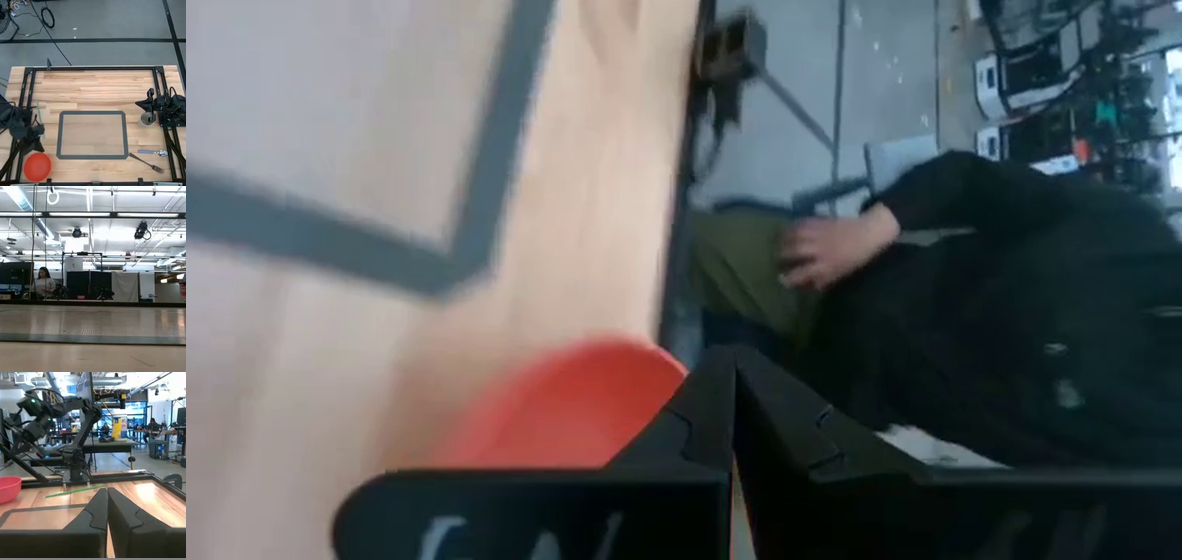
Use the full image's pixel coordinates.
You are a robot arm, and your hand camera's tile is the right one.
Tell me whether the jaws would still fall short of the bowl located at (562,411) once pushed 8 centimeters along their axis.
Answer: Yes
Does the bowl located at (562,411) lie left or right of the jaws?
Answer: Left
